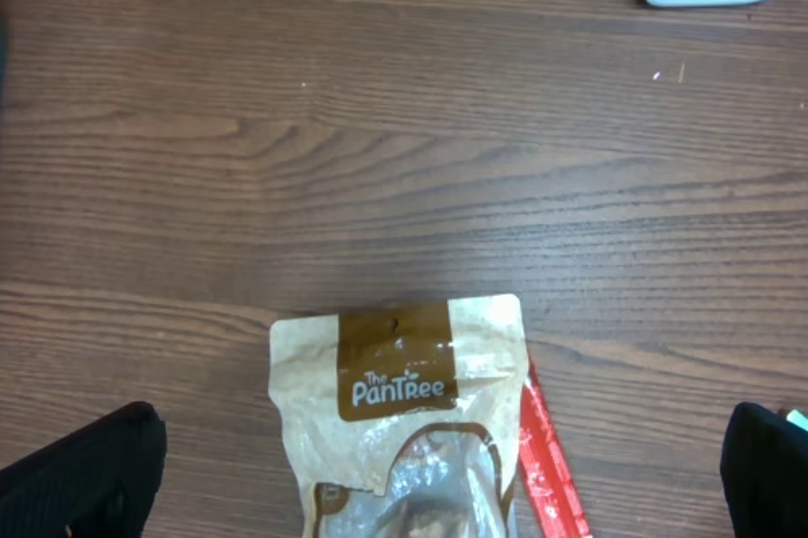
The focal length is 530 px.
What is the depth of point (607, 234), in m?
0.337
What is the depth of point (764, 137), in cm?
34.1
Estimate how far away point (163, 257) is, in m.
0.344
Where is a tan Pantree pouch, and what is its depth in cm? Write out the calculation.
Pixel: (399, 377)
Edge pixels: (282, 416), (517, 416)
Span in pixels = 517 - 282 = 235 px
True span: about 14.2 cm
Distance = focal length * true span / span in pixels = 530 * 14.2 / 235 = 32.0 cm
